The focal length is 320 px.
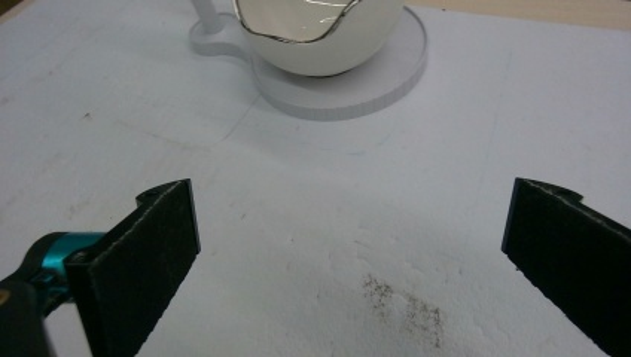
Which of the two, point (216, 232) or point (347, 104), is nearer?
point (216, 232)

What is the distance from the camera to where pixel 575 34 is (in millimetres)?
289

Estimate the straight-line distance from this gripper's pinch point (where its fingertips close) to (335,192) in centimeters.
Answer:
12.7

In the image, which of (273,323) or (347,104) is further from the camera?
(347,104)

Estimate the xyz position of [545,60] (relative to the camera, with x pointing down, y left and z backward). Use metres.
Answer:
(-0.103, -0.200, -0.279)

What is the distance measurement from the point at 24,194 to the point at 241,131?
0.659ft

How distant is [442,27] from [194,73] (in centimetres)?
25.8

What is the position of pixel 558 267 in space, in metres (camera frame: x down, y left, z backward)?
(0.021, -0.057, -0.076)

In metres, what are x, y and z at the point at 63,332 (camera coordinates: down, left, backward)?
(0.102, 0.167, -0.213)

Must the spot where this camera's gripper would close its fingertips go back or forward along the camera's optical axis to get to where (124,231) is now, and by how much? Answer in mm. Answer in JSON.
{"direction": "back", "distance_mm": 47}

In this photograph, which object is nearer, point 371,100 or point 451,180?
point 451,180

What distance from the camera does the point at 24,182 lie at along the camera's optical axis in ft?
0.962

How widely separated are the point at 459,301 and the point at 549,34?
264 mm

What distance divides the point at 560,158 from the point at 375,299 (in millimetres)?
166

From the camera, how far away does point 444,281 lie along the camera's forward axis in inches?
7.67

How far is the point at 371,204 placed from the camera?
23.0cm

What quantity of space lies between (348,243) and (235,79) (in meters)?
0.207

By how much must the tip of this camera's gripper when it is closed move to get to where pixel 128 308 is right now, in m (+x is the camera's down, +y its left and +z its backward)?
(0.019, 0.046, 0.049)

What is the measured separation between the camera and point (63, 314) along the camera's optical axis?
220 millimetres

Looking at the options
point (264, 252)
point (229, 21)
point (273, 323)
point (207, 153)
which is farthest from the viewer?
point (229, 21)

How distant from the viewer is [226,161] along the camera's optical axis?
10.63 inches

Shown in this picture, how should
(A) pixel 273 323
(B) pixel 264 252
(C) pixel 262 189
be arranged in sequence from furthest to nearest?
(C) pixel 262 189
(B) pixel 264 252
(A) pixel 273 323

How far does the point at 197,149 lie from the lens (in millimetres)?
283

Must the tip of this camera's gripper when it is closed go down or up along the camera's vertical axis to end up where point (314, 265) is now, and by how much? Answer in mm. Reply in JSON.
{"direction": "down", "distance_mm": 51}

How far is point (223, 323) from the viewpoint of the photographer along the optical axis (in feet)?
0.657

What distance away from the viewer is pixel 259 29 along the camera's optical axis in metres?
0.266

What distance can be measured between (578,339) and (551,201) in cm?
14.8
